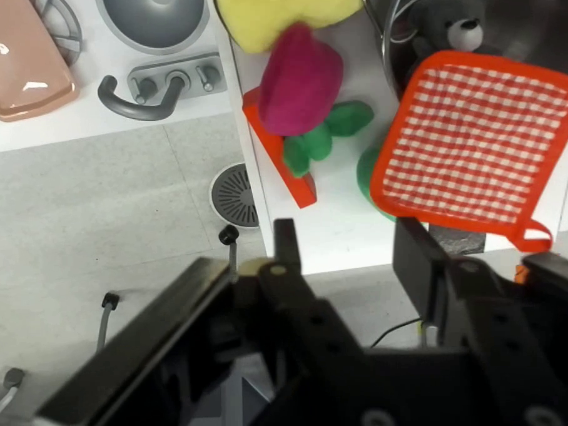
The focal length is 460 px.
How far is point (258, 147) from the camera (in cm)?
34.1
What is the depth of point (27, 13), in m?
0.636
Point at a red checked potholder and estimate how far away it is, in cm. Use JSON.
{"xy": [488, 115], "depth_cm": 26.1}
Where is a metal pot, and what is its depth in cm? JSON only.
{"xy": [552, 12], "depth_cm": 26.6}
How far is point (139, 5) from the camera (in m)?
0.672
